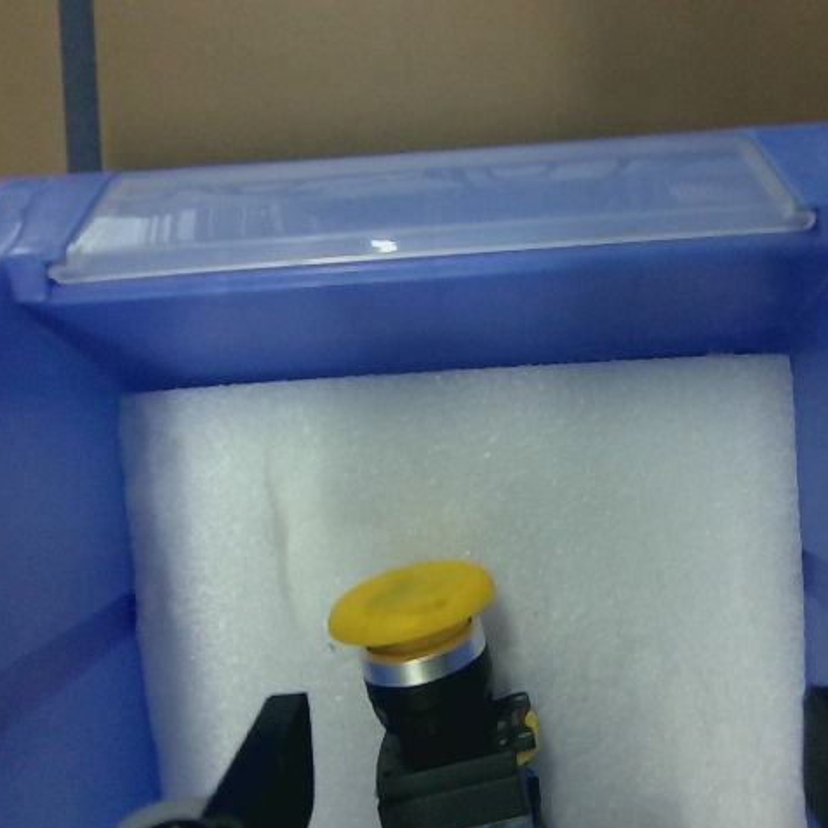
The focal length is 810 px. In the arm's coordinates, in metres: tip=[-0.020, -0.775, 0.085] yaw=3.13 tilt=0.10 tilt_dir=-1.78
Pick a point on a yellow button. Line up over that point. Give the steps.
Yellow button: at (420, 600)
Where the gripper would land: (534, 640)
Gap right in the picture: about -0.027 m
Gap up in the picture: about 0.017 m
Picture right, in the arm's axes = (cos(yaw), sin(yaw)) = (cos(3.13), sin(3.13)) = (-1.000, 0.012)
Picture up, in the arm's axes = (-sin(yaw), cos(yaw)) = (-0.012, -1.000)
Move = gap right * picture right + gap up * picture up = -0.027 * (-1.000, 0.012) + 0.017 * (-0.012, -1.000) = (0.027, -0.017) m
New position = tip + move = (-0.020, -0.775) + (0.027, -0.017) = (0.007, -0.792) m
Length of the move = sqrt(0.027^2 + (-0.017)^2) = 0.032 m
Lined up already (within 0.02 m)? 0.032 >= 0.02, so no
